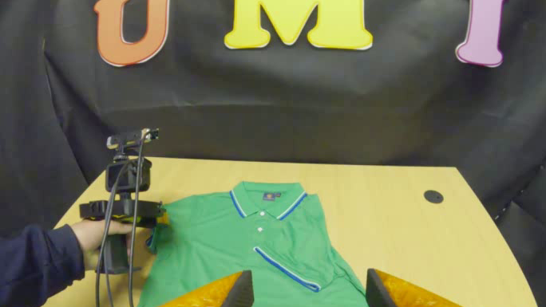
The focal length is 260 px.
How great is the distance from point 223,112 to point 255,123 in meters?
0.094

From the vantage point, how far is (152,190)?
25.40 inches

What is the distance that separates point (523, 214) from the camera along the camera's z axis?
1.901 feet

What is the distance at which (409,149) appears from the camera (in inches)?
26.00

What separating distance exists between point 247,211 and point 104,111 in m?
0.630

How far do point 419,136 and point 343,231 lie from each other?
14.98 inches

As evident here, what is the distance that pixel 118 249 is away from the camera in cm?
29.1

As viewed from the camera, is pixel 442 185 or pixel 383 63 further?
pixel 442 185

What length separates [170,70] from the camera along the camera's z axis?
0.637 metres

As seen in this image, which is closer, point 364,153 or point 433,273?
point 433,273

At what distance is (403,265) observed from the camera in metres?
0.392

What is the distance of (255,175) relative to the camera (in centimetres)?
70.0

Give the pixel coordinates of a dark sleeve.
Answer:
(26, 265)

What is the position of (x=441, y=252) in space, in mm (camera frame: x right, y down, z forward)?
(338, 229, 403)

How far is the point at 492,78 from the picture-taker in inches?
18.53

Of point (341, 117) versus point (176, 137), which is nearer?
point (341, 117)

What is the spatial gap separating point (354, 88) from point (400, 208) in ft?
1.145

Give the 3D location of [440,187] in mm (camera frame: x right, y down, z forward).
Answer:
(456, 104, 591)
